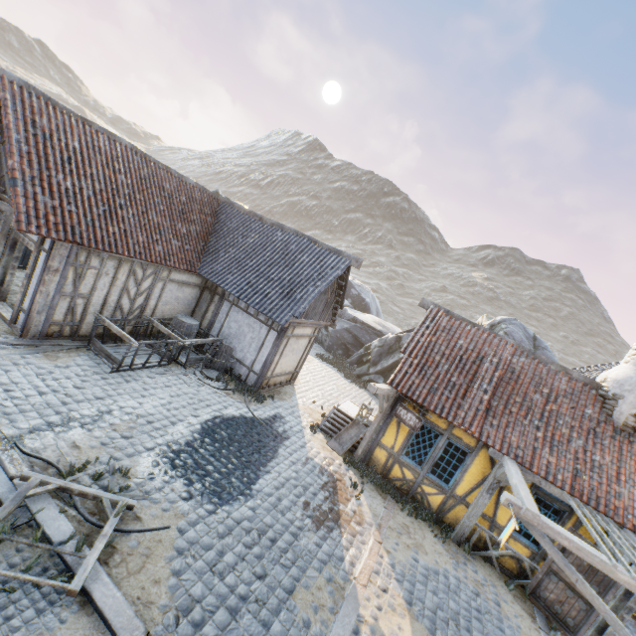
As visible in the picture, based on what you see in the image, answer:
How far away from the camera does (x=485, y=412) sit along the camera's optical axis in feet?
30.3

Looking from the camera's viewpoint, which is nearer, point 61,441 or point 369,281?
point 61,441

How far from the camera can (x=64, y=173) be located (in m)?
8.45

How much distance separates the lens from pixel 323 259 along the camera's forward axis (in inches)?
481

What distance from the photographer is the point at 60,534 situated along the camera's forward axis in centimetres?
464

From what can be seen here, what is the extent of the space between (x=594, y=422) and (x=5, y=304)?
17.4 meters

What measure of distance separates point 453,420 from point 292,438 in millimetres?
4850

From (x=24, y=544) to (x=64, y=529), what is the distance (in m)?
0.48

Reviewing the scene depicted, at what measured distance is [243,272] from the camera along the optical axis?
11961 mm

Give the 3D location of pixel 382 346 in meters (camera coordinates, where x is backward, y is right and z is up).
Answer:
(-20.05, 4.04, -1.79)

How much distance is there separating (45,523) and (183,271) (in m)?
8.43

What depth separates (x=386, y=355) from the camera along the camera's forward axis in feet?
64.7

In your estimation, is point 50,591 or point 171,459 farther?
point 171,459

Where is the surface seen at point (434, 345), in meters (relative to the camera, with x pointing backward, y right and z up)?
(-10.61, 3.90, -0.91)

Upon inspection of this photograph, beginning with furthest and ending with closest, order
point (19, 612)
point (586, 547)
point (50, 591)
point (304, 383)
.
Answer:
1. point (304, 383)
2. point (586, 547)
3. point (50, 591)
4. point (19, 612)

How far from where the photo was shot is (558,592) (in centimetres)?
779

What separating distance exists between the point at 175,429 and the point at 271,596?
4274 millimetres

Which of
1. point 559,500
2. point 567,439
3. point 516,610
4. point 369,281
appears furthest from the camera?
point 369,281

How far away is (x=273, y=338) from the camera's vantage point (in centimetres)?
1158

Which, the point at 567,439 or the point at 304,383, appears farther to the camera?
the point at 304,383

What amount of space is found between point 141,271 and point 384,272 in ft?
223

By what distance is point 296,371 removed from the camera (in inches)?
553

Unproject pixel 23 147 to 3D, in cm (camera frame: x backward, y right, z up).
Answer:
(-768, -711, 411)
